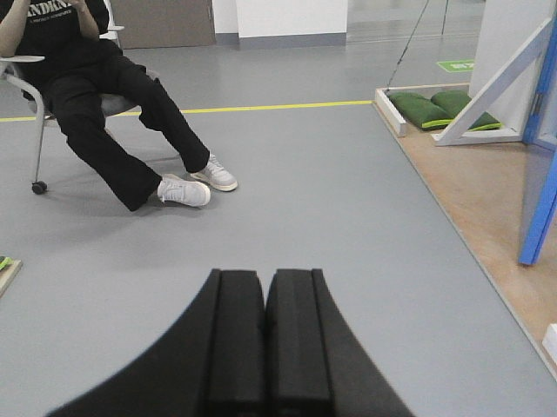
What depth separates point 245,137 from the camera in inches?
90.93

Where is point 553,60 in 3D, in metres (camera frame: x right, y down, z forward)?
(1.197, -0.542, 1.802)

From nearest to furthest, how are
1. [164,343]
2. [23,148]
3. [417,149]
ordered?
[164,343] → [417,149] → [23,148]

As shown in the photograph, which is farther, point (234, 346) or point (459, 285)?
point (459, 285)

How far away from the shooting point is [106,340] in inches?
47.52

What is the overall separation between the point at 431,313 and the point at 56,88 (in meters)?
1.416

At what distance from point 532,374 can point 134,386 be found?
1.243 meters

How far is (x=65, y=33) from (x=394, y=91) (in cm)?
177.0

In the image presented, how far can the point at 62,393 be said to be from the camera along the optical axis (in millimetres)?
1073

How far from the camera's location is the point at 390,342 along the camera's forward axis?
1152 mm

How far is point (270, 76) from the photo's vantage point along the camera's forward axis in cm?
318.4

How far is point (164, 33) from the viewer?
3.992 m

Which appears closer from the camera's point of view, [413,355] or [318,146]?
[413,355]

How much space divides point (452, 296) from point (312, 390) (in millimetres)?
1333

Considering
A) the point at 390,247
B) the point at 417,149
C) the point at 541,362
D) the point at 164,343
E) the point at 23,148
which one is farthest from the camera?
the point at 23,148

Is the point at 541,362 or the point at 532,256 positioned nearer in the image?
the point at 541,362

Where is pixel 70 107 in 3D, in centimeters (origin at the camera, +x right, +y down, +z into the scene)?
(-66.2, -27.9, 146.4)

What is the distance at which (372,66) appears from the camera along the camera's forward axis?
3235 mm

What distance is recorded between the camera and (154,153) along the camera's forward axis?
2202 mm

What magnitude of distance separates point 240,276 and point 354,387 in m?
0.056

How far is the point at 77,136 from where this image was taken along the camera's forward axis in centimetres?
146.8

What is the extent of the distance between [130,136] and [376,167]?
1.334 m

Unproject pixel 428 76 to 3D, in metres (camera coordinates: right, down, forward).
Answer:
(1.122, -0.787, 3.008)
